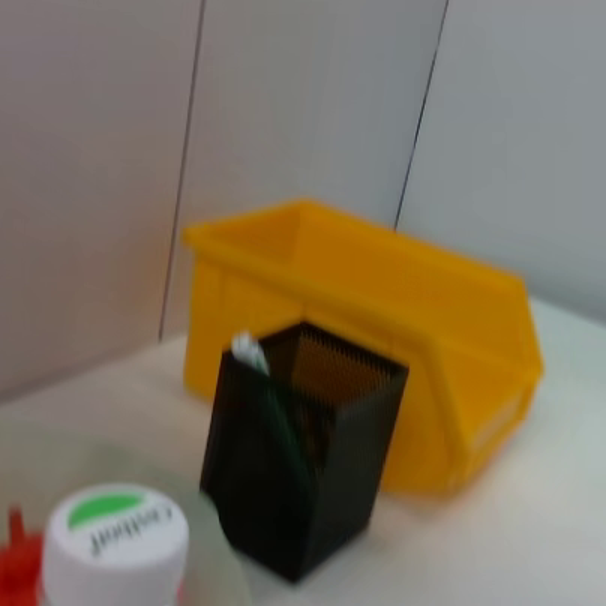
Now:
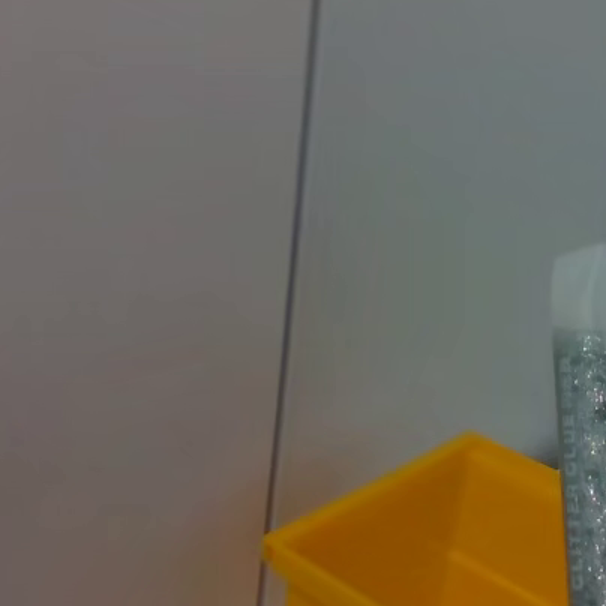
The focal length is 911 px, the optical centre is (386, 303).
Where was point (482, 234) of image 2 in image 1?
[313, 74]
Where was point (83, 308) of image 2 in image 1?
[79, 73]
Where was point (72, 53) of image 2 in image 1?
out of view
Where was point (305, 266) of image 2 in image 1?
[200, 72]
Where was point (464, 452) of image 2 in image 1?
[300, 205]
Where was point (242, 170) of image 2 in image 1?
[167, 1]
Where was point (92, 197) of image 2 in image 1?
[88, 4]
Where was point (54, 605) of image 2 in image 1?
[54, 260]
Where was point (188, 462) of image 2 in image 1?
[129, 189]
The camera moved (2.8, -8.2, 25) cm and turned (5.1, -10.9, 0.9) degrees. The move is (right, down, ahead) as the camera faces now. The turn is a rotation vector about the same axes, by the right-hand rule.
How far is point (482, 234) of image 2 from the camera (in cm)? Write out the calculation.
Match in image 1: (313, 74)
Lens distortion: small
With the camera's turn undone = (313, 74) rotated by (-5.1, 10.9, -0.9) degrees = (484, 158)
Shift in y = 158 - 234 = -76 px
Pixels from centre = 158 - 303 = -145 px
Depth = (focal length * move down - pixels from centre * move ahead) / shift = (911 * (-8.2) - (-145) * 25) / (-76) = (-7470.2 - (-3625)) / (-76) = -3845.2 / (-76) = 50.6 cm
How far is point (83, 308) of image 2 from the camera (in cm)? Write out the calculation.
Match in image 1: (79, 73)
Lens distortion: small
With the camera's turn undone = (79, 73) rotated by (-5.1, 10.9, -0.9) degrees = (263, 169)
Shift in x = 263 - 83 = 180 px
Pixels from centre = 263 - 386 = -123 px
Depth = (focal length * move right - pixels from centre * move ahead) / shift = (911 * 2.8 - (-123) * 25) / 180 = (2550.8 - (-3075)) / 180 = 5625.8 / 180 = 31.3 cm
